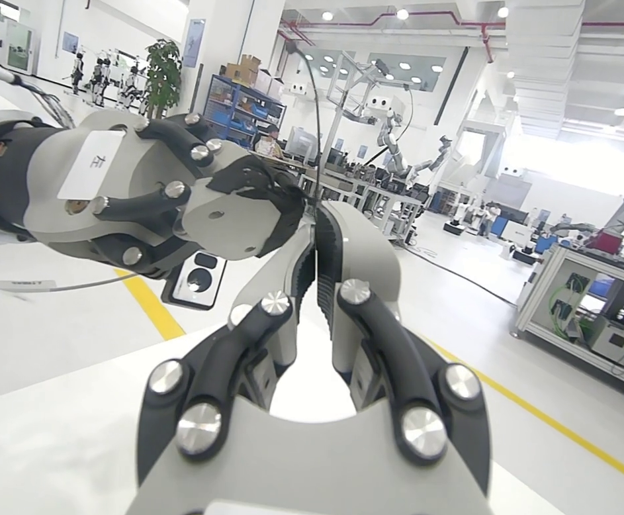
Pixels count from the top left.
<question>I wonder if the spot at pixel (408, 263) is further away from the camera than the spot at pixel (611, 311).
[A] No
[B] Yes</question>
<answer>B</answer>
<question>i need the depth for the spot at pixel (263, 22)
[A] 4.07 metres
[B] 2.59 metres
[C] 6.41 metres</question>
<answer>A</answer>
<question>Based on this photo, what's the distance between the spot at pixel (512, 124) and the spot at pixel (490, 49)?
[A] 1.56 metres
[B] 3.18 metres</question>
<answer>A</answer>
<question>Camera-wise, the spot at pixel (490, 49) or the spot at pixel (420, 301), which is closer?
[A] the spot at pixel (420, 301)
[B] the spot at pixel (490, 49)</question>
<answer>A</answer>
